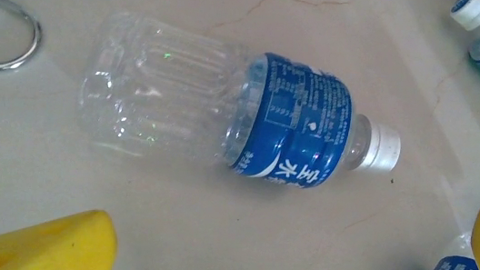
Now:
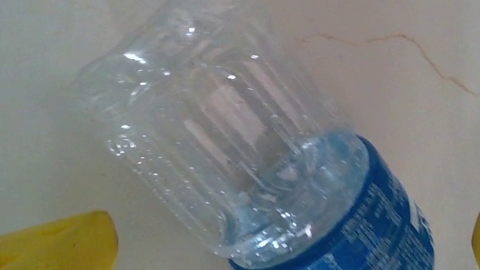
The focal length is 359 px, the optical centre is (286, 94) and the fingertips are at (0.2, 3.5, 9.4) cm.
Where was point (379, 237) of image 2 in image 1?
[294, 84]
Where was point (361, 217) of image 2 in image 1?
[275, 78]
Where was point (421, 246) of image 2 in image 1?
[328, 80]
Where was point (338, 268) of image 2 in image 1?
[282, 110]
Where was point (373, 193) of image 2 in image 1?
[275, 64]
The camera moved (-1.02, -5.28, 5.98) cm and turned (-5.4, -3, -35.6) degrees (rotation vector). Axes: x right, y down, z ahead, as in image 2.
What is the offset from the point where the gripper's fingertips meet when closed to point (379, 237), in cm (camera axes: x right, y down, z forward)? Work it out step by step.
Same point in image 1: (294, 84)
Lens distortion: small
Without the rotation = (294, 84) rotated by (5.4, 3, 35.6) degrees = (326, 64)
Shift in y = 64 - 237 = -173 px
Pixels from centre = 64 - 94 = -30 px
Depth = (focal length * move down - pixels from centre * move ahead) / shift = (359 * (-5.28) - (-30) * 5.98) / (-173) = (-1895.52 - (-179.4)) / (-173) = -1716.12 / (-173) = 9.9 cm
Right of the camera = (x - centre x) * depth / focal length = (379 - 286) * 9.9 / 359 = 2.6 cm
Down from the camera = (y - centre y) * depth / focal length = (237 - 94) * 9.9 / 359 = 3.9 cm
From the fingertips = (right, down, depth) - fingertips = (2.6, 3.9, 9.9) - (0.2, 3.5, 9.4) = (2.4, 0.4, 0.5) cm
Between the fingers? maybe
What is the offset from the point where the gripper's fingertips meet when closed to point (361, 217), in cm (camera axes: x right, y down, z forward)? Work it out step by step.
Same point in image 1: (275, 78)
Lens distortion: small
Without the rotation = (275, 78) rotated by (5.4, 3, 35.6) degrees = (314, 48)
Shift in y = 48 - 217 = -169 px
Pixels from centre = 48 - 94 = -46 px
Depth = (focal length * move down - pixels from centre * move ahead) / shift = (359 * (-5.28) - (-46) * 5.98) / (-169) = (-1895.52 - (-275.08)) / (-169) = -1620.44 / (-169) = 9.6 cm
Right of the camera = (x - centre x) * depth / focal length = (361 - 286) * 9.6 / 359 = 2.0 cm
Down from the camera = (y - centre y) * depth / focal length = (217 - 94) * 9.6 / 359 = 3.3 cm
From the fingertips = (right, down, depth) - fingertips = (2.0, 3.3, 9.6) - (0.2, 3.5, 9.4) = (1.8, -0.2, 0.2) cm
Between the fingers? yes
